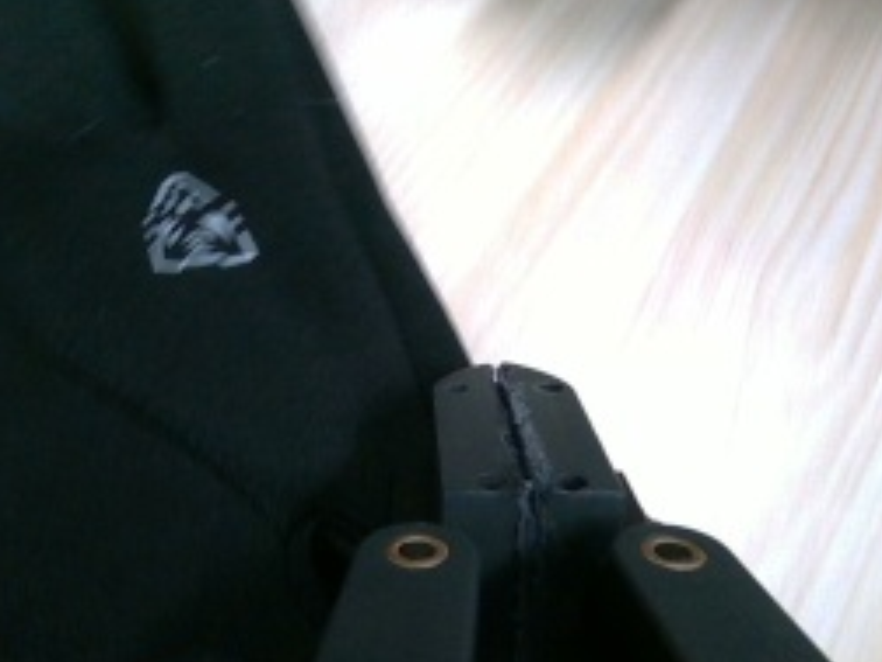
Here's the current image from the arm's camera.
the small grey emblem measured width: 1.3 centimeters
